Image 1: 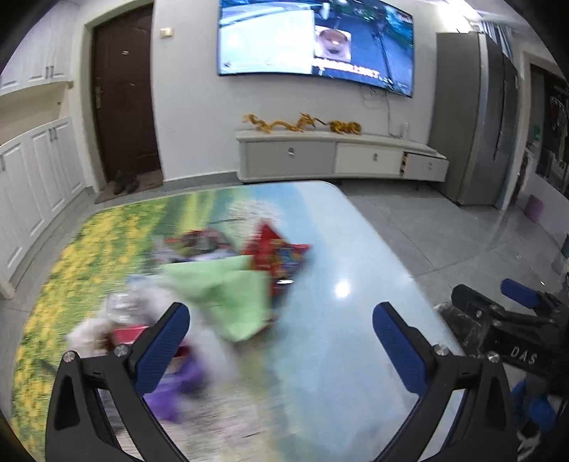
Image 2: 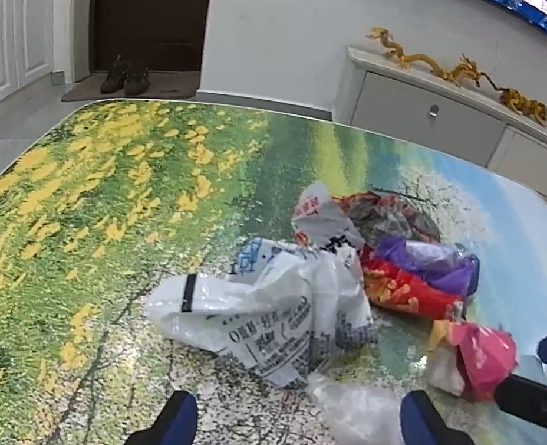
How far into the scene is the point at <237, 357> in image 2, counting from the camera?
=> About 5 in.
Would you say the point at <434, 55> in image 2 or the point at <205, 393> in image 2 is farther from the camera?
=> The point at <434, 55> in image 2 is farther.
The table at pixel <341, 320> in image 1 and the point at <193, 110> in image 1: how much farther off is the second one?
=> By about 40 in.
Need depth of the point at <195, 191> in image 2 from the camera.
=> 10 in or so.
